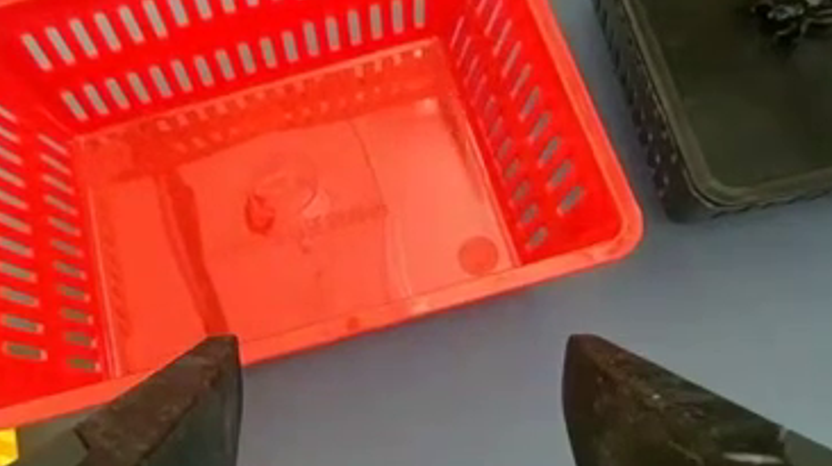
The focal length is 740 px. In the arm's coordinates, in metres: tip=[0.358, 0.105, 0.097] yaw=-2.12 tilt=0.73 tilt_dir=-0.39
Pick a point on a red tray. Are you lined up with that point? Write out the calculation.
Red tray: at (271, 160)
Where the gripper would land, going straight down: (428, 448)
Offset right in the picture ≈ -0.045 m
Offset up in the picture ≈ 0.086 m
Picture right, in the arm's axes = (cos(yaw), sin(yaw)) = (cos(-2.12), sin(-2.12)) = (-0.522, -0.853)
Picture up, in the arm's axes = (-sin(yaw), cos(yaw)) = (0.853, -0.522)
Move = offset right · picture right + offset up · picture up = -0.045 · (-0.522, -0.853) + 0.086 · (0.853, -0.522) = (0.097, -0.007) m
New position = tip + move = (0.358, 0.105) + (0.097, -0.007) = (0.455, 0.098) m
Distance to move = √(0.097² + (-0.007)²) = 0.097 m
Lined up (within 0.02 m)? 0.097 ≥ 0.02, so no
